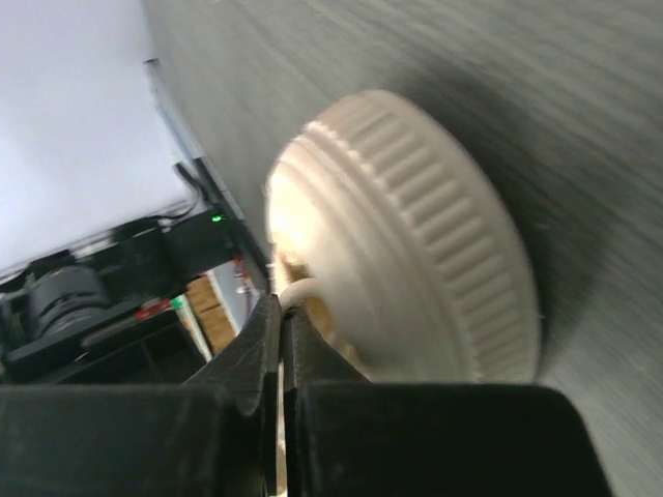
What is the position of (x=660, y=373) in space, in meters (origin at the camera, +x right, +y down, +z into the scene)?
(0.072, 0.027, 0.104)

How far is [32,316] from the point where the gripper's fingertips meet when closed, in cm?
21.4

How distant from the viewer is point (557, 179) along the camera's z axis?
106mm

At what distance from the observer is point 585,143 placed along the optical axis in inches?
3.81

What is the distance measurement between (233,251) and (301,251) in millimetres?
361

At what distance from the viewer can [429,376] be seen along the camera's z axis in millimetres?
116

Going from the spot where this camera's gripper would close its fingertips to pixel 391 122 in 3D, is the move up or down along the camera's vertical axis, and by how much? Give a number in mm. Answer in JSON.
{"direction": "up", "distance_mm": 51}

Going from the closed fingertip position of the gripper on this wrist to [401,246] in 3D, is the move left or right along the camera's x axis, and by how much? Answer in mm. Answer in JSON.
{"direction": "right", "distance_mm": 32}

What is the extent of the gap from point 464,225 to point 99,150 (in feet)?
2.311

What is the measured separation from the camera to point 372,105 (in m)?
0.118

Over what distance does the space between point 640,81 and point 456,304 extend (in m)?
0.055

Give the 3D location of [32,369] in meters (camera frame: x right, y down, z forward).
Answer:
(-0.148, 0.060, 0.208)

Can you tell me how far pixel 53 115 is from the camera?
0.593 metres

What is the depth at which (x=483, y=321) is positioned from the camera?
110 millimetres

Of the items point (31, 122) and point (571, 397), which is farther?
point (31, 122)

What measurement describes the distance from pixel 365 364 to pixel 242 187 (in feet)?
0.983

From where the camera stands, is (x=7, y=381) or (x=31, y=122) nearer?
(x=7, y=381)

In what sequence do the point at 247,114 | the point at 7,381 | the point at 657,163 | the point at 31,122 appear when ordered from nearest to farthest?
the point at 657,163
the point at 7,381
the point at 247,114
the point at 31,122

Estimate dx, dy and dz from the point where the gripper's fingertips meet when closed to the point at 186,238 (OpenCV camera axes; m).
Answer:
(-0.133, -0.030, 0.302)

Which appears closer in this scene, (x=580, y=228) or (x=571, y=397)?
(x=580, y=228)

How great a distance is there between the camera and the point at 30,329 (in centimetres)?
26.3

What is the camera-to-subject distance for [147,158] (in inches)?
28.66

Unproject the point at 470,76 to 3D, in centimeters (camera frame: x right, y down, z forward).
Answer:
(3.5, -4.3, 11.6)

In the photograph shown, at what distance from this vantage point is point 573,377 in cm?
12.8

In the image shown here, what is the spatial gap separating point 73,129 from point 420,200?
67.3 cm

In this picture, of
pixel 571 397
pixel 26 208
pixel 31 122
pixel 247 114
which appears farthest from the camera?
pixel 26 208

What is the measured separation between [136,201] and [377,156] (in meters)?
0.761
